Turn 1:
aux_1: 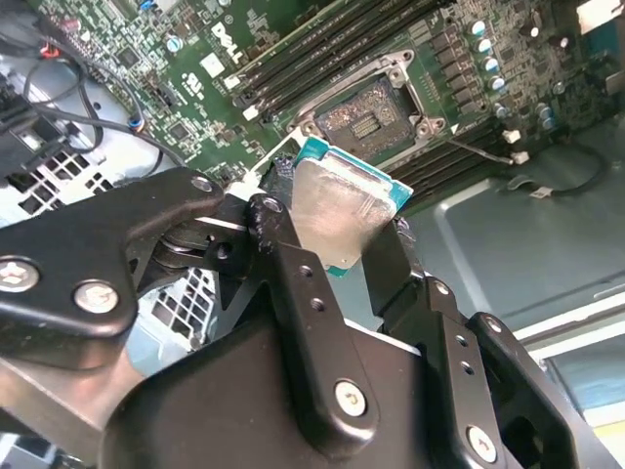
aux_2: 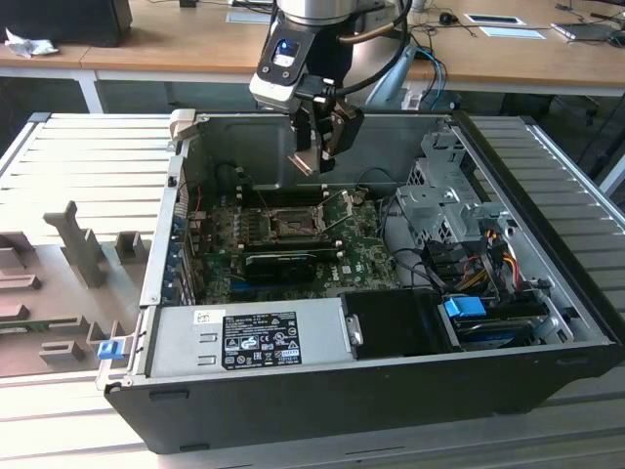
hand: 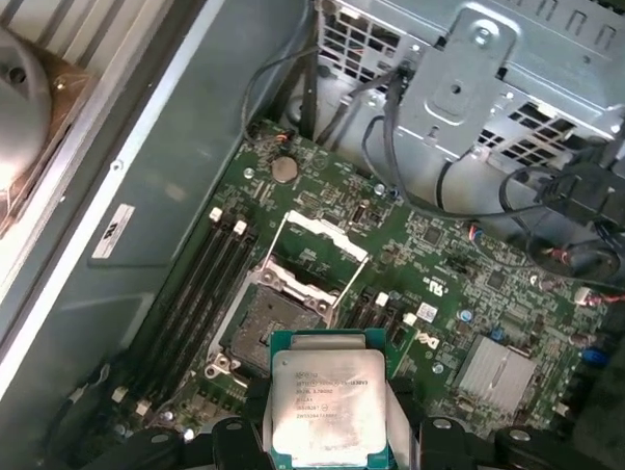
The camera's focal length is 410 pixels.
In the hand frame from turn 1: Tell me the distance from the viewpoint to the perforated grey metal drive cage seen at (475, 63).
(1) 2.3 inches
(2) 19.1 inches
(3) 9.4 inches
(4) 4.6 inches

(3)

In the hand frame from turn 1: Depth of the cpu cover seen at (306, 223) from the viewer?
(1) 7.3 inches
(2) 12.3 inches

(2)

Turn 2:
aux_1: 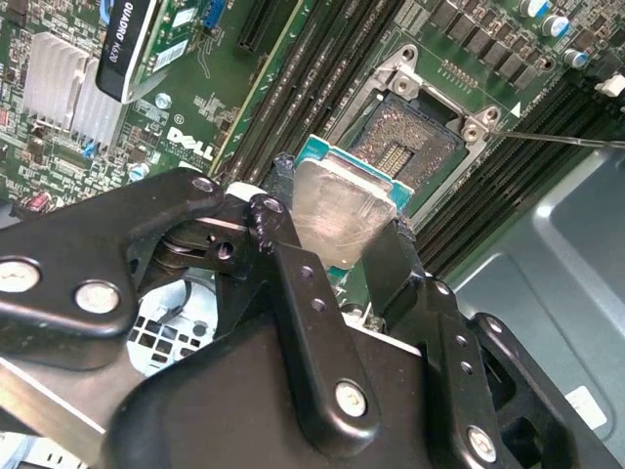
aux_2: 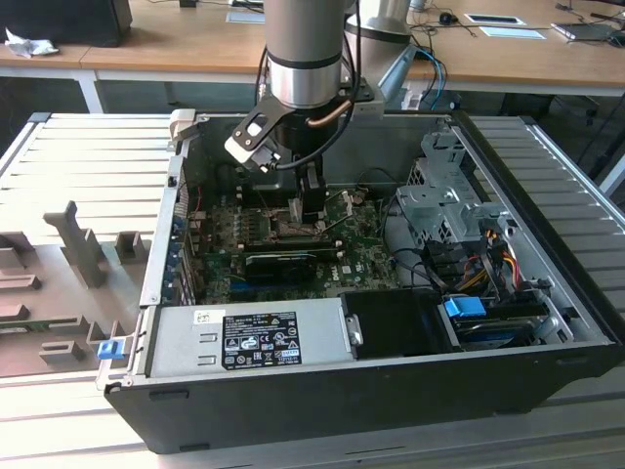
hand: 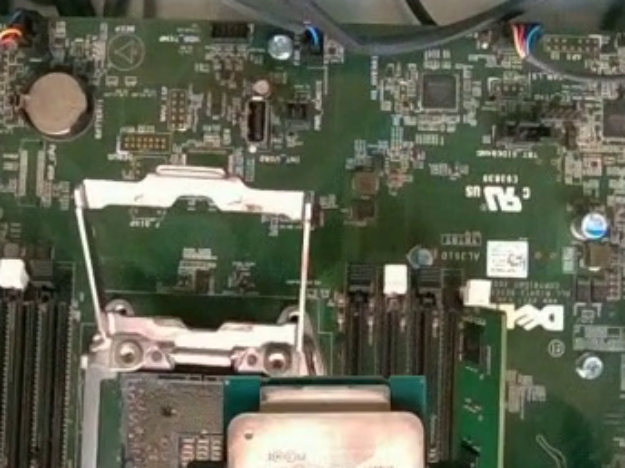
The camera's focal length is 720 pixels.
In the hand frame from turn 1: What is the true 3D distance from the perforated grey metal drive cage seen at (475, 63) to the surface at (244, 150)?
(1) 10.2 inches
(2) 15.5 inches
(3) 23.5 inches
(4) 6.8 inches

(4)

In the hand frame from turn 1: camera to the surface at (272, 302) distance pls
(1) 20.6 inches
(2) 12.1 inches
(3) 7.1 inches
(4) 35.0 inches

(2)

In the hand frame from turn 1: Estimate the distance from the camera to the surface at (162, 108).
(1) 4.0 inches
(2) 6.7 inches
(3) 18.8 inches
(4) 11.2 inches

(2)

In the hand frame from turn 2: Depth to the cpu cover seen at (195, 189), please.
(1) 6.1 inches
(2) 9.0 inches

(2)

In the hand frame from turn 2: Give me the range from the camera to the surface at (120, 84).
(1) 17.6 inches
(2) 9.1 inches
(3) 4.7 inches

(2)

